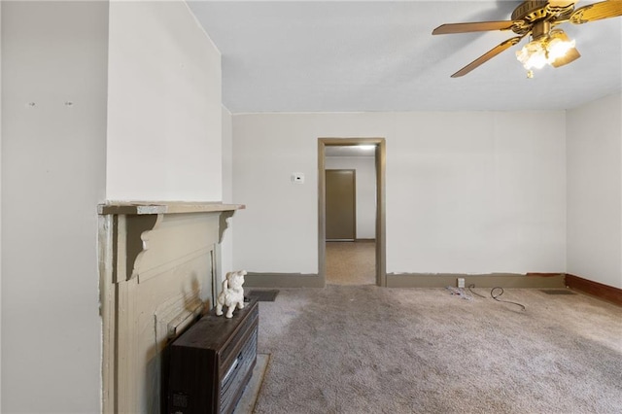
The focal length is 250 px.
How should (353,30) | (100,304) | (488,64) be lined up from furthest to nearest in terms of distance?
(488,64), (353,30), (100,304)

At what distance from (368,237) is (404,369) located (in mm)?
5621

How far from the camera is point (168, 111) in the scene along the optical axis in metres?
1.20

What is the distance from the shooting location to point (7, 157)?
2.83 ft

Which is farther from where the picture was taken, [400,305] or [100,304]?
[400,305]

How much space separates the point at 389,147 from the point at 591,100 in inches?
90.3

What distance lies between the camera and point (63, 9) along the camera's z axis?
86 cm

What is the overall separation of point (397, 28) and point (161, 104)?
153 cm

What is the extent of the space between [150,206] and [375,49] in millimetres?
1900

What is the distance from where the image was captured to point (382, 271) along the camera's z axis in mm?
3266

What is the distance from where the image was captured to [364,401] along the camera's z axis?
54.1 inches

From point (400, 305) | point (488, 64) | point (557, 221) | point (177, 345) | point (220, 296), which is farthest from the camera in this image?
point (557, 221)

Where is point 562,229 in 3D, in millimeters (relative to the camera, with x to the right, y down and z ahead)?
(3236, 294, 3229)

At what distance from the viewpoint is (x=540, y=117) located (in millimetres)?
3230

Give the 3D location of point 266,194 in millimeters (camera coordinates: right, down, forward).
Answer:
(-588, -161, 3330)

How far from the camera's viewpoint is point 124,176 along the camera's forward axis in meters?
0.92

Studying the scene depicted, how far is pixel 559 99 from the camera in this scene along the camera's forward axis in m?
2.86

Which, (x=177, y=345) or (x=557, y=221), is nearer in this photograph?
(x=177, y=345)

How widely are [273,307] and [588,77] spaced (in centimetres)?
375

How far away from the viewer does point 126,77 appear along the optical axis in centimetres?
92

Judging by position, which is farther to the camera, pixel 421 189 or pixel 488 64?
pixel 421 189

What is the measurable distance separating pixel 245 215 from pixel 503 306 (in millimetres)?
3125

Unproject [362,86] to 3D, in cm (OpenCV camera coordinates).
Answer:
(52, -122, 255)
